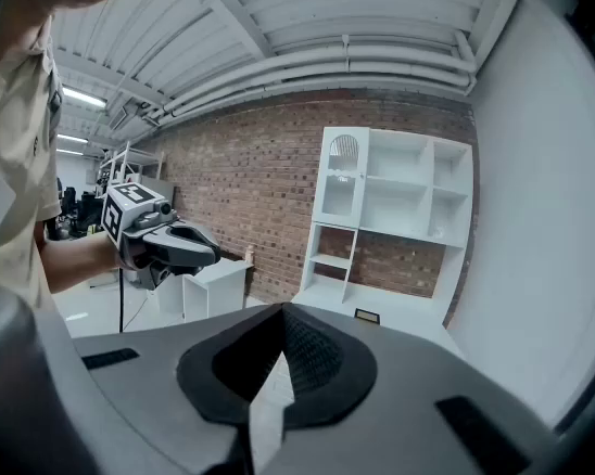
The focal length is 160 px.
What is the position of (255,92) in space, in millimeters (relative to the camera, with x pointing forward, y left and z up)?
(1307, 413, 1513)

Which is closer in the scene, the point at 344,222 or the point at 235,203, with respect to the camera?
the point at 344,222

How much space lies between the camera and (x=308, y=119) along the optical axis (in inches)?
52.37

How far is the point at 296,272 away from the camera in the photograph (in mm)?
1497

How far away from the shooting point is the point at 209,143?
171.0 cm

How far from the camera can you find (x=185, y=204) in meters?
1.902

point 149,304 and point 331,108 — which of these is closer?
point 331,108

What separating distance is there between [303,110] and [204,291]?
1847mm

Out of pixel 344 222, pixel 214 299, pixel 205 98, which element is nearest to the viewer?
pixel 344 222

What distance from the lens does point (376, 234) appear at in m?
1.264

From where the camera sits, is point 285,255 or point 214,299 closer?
point 214,299

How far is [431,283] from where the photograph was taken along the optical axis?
1.152m

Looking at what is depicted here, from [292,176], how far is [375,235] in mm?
877

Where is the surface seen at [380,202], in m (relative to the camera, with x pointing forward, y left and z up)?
(1.162, -0.630, 0.257)

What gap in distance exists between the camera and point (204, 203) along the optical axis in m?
1.781

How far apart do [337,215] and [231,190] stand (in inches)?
47.41

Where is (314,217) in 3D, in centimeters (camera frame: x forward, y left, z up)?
(107.0, -11.1, 13.1)

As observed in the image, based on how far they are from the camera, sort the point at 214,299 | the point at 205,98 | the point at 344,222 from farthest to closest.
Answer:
1. the point at 205,98
2. the point at 214,299
3. the point at 344,222

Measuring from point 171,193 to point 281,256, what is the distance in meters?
1.847

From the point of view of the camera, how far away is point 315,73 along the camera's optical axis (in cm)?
102.4

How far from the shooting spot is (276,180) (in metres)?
1.479

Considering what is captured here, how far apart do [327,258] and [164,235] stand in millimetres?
1101

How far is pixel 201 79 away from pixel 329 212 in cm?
241.1
